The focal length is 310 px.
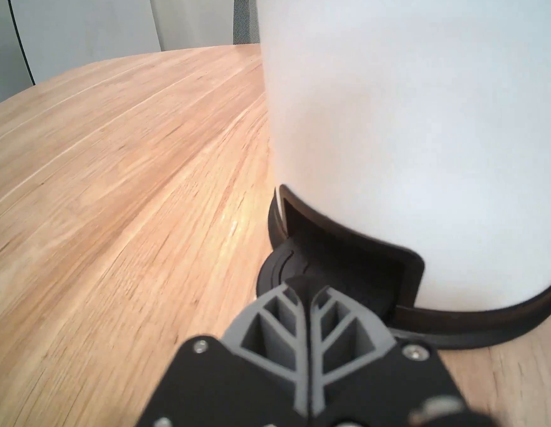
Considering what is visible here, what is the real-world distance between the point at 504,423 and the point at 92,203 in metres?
0.28

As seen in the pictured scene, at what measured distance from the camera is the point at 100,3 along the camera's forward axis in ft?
6.18

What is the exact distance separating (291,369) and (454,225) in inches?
2.45

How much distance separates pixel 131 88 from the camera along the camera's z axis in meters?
0.50

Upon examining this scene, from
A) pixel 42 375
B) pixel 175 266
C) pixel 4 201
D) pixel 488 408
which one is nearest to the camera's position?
pixel 488 408

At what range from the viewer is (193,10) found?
2.41 meters

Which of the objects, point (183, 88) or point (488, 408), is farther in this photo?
point (183, 88)

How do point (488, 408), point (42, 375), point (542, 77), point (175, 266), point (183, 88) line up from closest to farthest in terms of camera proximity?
point (542, 77) → point (488, 408) → point (42, 375) → point (175, 266) → point (183, 88)

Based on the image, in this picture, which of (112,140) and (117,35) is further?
(117,35)

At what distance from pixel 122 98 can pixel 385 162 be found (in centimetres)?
48.0

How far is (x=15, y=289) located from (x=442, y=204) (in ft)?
0.75

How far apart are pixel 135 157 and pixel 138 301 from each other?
17.4 cm

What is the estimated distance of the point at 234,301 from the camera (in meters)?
0.15

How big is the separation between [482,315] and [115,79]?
0.69 meters

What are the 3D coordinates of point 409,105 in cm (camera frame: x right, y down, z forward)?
(3.4, -2.8, 7.3)

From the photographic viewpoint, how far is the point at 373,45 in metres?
0.07

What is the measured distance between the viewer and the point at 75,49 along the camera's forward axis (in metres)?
1.81

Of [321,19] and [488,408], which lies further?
[488,408]

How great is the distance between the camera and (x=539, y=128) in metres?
0.06

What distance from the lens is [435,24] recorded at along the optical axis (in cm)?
5.9

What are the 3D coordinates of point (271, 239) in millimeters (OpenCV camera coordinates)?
(-3, 15, 179)

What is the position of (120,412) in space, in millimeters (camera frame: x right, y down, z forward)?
(-62, 79, 113)

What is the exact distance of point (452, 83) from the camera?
65mm
